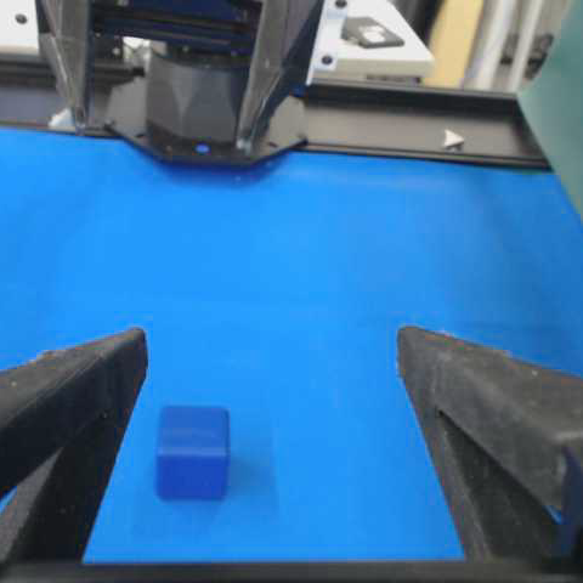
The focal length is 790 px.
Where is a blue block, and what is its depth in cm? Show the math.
Pixel: (193, 453)
Edge pixels: (193, 407), (193, 499)
Size in the image = 499 - 407 = 92 px
True size: about 5.0 cm
Depth = focal length * true size / size in the image = 790 * 5.0 / 92 = 42.9 cm
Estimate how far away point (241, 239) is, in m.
0.634
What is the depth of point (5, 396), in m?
0.106
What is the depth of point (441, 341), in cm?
14.4
